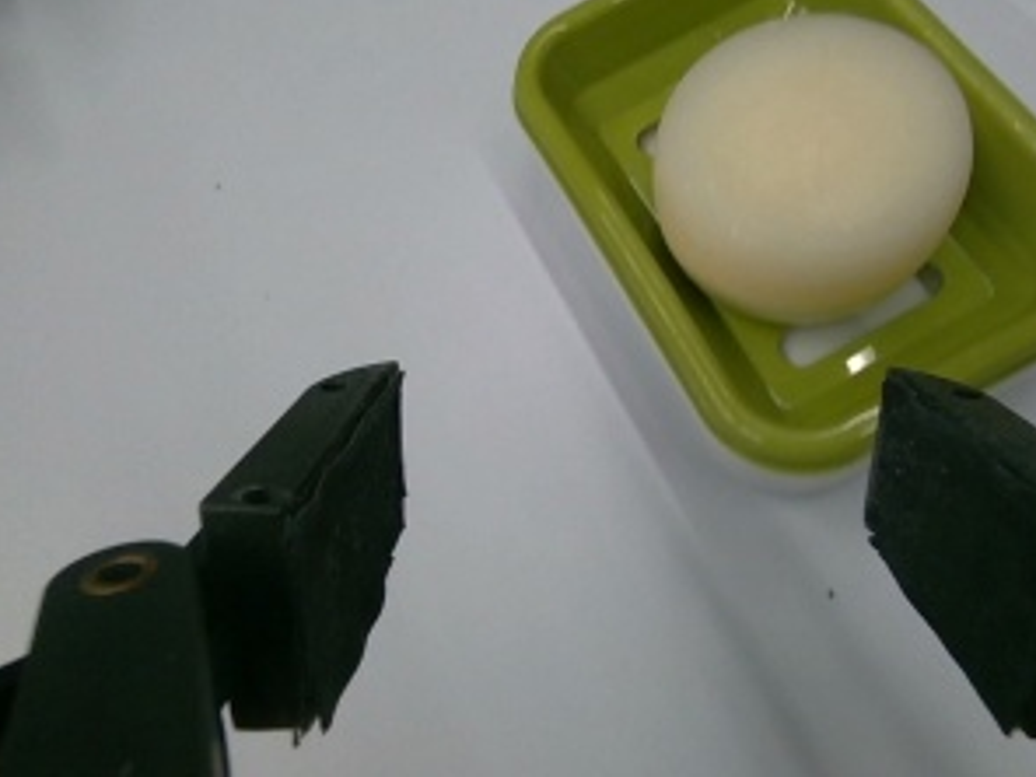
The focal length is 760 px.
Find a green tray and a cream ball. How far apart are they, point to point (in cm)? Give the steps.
Green tray: pixel (1023, 278), depth ≈ 17.0 cm
Cream ball: pixel (813, 131), depth ≈ 15.6 cm
Gap across the image ≈ 5.9 cm
Depth gap = 17.0 - 15.6 = 1.4 cm
Distance = √(gap across the image² + depth gap²) = √(5.9² + 1.4²) = 6.1 cm
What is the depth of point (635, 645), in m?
0.17
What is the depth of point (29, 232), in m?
0.25
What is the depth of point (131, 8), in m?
0.28
